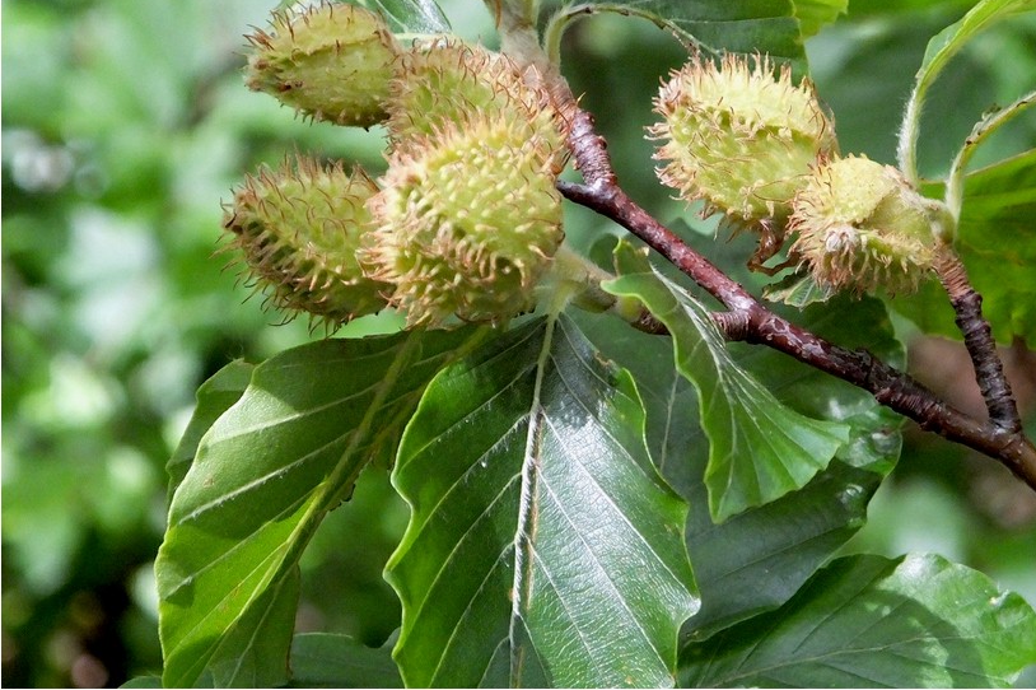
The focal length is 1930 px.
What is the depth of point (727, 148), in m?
0.218
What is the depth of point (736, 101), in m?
0.218
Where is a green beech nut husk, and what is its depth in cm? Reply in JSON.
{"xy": [466, 222], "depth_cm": 20.1}
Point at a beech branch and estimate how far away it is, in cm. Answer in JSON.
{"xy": [864, 364], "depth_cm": 22.1}
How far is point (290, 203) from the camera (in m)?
0.215
